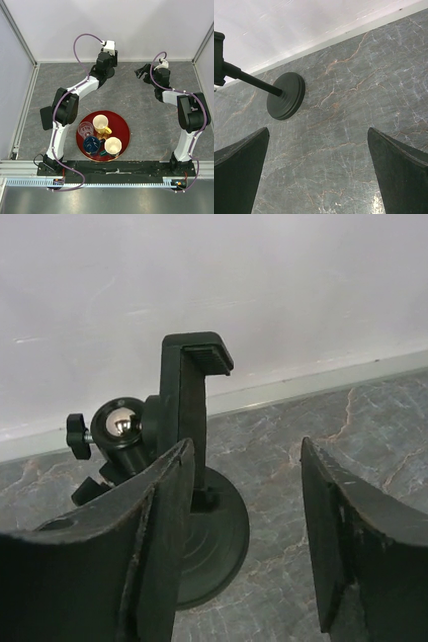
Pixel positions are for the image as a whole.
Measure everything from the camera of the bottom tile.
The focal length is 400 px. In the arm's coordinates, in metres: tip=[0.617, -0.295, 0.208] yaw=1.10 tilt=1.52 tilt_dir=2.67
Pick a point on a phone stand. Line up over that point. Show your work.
Phone stand: pixel (194, 409)
Going straight down, the gripper lands at: (246, 574)
Gap right in the image ~ -0.023 m
Gap up in the image ~ 0.022 m
Image right, in the arm's axes = (cos(yaw), sin(yaw)) = (cos(1.10), sin(1.10)) = (0.454, 0.891)
Image up, in the arm's axes = (-sin(yaw), cos(yaw)) = (-0.891, 0.454)
Move = gap right * image right + gap up * image up = -0.023 * (0.454, 0.891) + 0.022 * (-0.891, 0.454) = (-0.030, -0.011) m
New position = tip + move = (0.617, -0.295) + (-0.030, -0.011) = (0.587, -0.306) m
Length of the move = sqrt((-0.030)**2 + (-0.011)**2) = 0.032 m
Lined up to begin with (within 0.02 m)? 0.032 >= 0.02, so no
